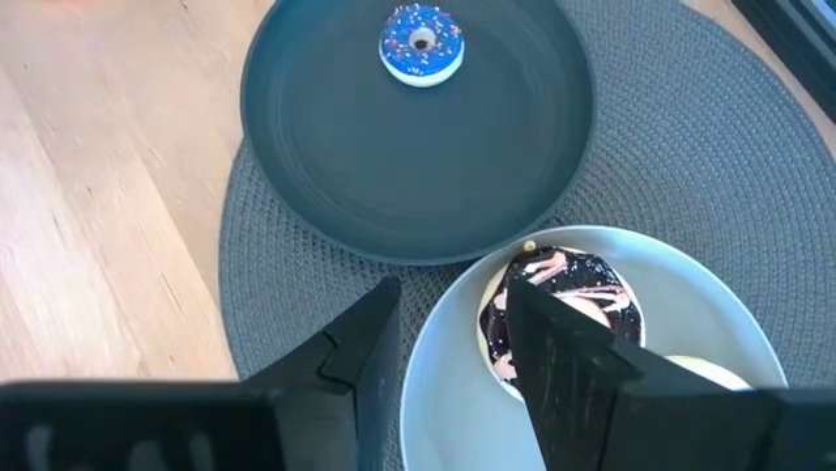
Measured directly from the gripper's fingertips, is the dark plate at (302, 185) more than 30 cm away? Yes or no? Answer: no
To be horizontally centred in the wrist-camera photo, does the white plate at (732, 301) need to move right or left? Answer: left
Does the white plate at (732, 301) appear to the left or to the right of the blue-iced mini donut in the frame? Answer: right
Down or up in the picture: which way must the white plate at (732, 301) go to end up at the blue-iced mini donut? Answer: up
